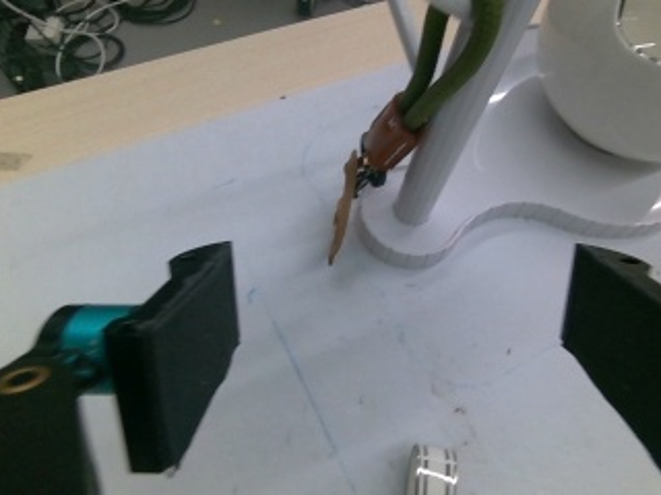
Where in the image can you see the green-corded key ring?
[374,155]

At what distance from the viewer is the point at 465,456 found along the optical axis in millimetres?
202

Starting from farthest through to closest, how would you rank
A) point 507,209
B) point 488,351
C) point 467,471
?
point 507,209 → point 488,351 → point 467,471

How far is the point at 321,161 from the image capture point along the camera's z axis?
10.58 inches

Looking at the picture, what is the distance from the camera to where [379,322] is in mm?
228

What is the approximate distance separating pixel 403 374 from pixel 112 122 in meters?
0.24

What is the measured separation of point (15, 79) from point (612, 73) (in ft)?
4.14

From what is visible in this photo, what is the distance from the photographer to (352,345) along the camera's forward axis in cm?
22.2

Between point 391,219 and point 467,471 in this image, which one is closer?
point 467,471

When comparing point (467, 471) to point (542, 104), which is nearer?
point (467, 471)

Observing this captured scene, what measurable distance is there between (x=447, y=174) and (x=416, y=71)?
0.06 meters

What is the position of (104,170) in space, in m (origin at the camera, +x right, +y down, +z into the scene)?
(-0.126, -0.043, 0.259)

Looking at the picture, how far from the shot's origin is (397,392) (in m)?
0.21

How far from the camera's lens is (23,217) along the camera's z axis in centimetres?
24.3

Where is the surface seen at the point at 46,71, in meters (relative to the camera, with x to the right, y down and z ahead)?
(-0.670, -0.419, 1.098)

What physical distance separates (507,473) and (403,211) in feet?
0.44

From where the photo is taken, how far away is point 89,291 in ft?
0.75

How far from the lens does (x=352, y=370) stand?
216 millimetres
